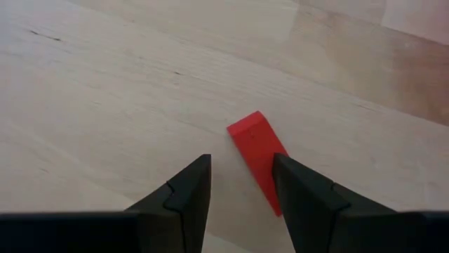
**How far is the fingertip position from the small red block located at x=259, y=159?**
About 0.008 m.

